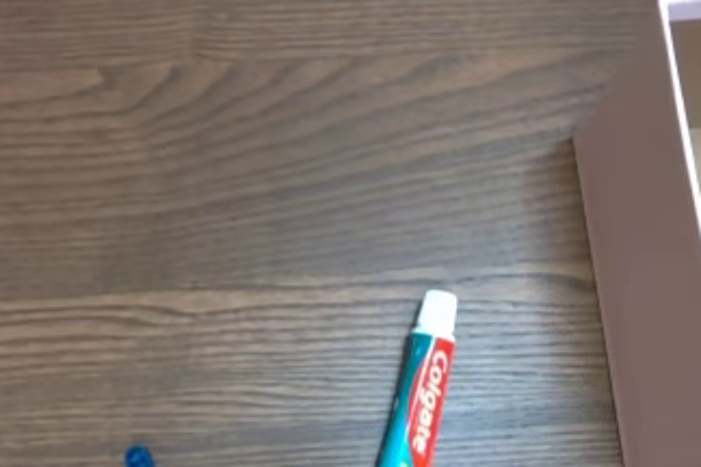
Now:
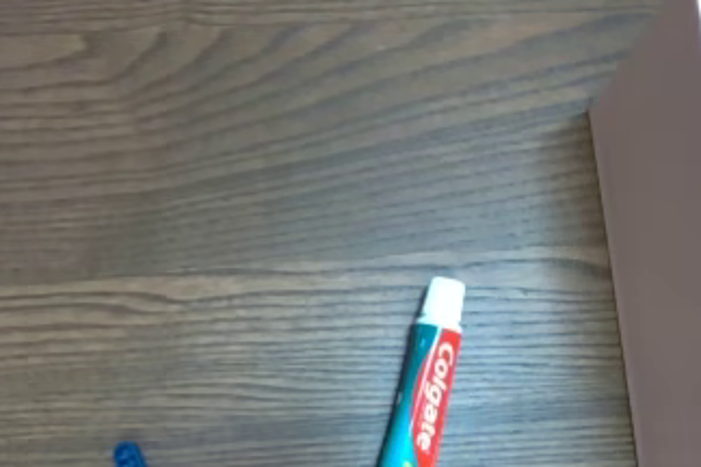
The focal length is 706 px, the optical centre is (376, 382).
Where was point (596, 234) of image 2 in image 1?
[580, 251]
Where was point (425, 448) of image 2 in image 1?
[420, 450]
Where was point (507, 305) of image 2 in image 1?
[497, 318]
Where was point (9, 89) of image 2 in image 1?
[32, 119]
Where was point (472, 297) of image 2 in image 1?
[465, 309]
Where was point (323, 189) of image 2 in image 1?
[324, 210]
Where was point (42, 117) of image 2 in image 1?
[62, 145]
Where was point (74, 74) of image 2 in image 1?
[93, 105]
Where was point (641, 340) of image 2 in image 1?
[624, 348]
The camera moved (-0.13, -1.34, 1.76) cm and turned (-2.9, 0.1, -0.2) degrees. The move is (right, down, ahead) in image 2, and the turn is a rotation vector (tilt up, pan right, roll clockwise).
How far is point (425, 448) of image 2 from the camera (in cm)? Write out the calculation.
In image 1: (420, 450)
Lens distortion: small
Without the rotation = (420, 450) rotated by (2.9, -0.1, 0.2) degrees = (418, 414)
Disparity in y = 414 - 448 = -34 px
Pixels from centre = 414 - 382 = 32 px
Depth = (focal length · move down - pixels from centre · move ahead) / disparity = (706 · (-1.34) - 32 · 1.76) / (-34) = (-946.04 - 56.32) / (-34) = -1002.36 / (-34) = 29.5 cm
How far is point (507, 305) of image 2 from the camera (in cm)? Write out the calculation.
In image 1: (497, 318)
Lens distortion: small
Without the rotation = (497, 318) rotated by (2.9, -0.1, 0.2) degrees = (497, 282)
Disparity in y = 282 - 305 = -23 px
Pixels from centre = 282 - 382 = -100 px
Depth = (focal length · move down - pixels from centre · move ahead) / disparity = (706 · (-1.34) - (-100) · 1.76) / (-23) = (-946.04 - (-176)) / (-23) = -770.04 / (-23) = 33.5 cm
